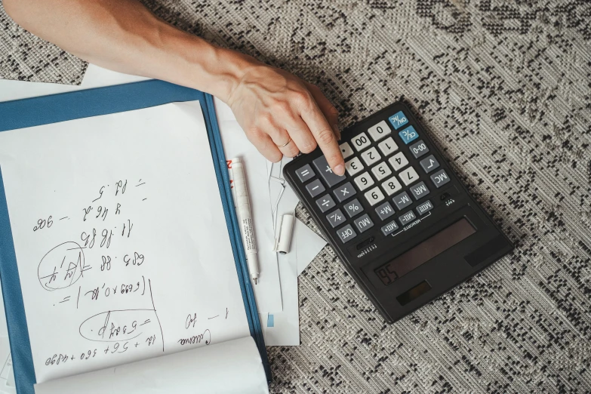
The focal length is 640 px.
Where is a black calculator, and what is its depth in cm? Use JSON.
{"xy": [396, 213], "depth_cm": 67.4}
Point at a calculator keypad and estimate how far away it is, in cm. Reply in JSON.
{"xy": [376, 180], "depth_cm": 67.7}
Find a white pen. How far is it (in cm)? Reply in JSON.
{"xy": [245, 217], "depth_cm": 68.8}
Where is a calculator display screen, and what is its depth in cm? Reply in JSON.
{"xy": [425, 251], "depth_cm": 67.0}
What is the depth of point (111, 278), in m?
0.68
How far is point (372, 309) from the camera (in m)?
0.68
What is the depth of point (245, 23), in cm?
71.7
